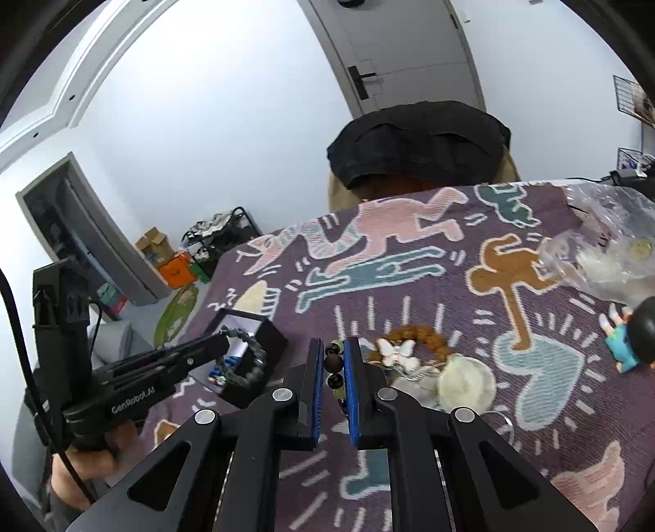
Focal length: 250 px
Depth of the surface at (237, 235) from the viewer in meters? 1.80 meters or so.
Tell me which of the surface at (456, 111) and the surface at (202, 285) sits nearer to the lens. The surface at (456, 111), I think.
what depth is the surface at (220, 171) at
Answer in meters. That's 1.62 meters.
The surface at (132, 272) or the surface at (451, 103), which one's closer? It's the surface at (451, 103).
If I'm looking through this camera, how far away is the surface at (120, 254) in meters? Estimated at 2.00 meters.
